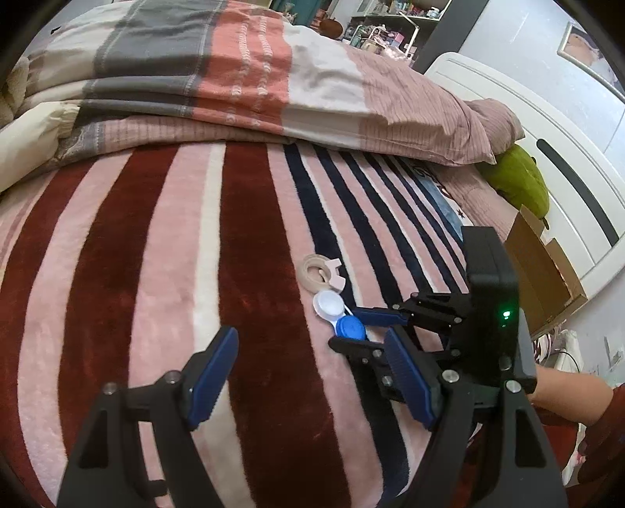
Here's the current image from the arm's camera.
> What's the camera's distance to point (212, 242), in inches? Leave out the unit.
8.7
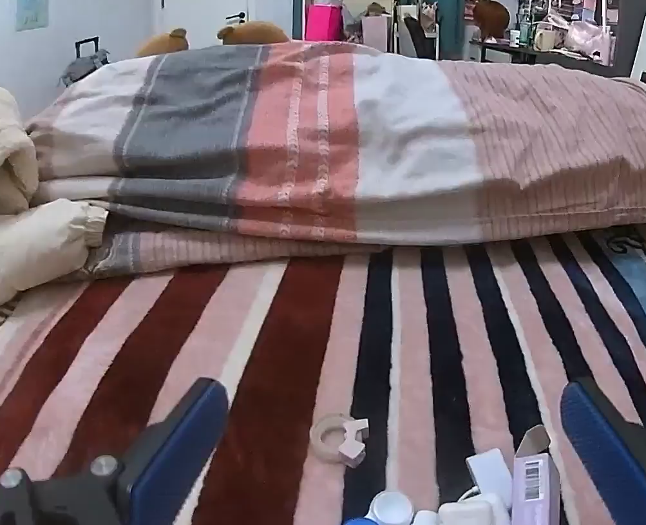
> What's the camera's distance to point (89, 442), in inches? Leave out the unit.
11.2
